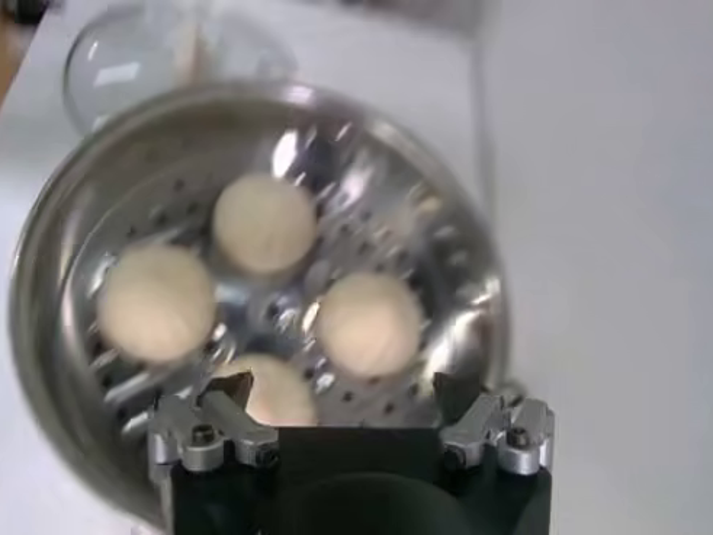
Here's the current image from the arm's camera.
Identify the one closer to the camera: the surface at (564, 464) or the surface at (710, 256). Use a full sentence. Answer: In the comparison between the surface at (564, 464) and the surface at (710, 256), the closer to the camera is the surface at (564, 464).
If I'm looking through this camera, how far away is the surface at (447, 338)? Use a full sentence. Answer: In this image, the depth of the surface at (447, 338) is roughly 13.6 inches.
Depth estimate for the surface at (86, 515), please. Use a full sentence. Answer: The surface at (86, 515) lies at roughly 15.0 inches from the camera.
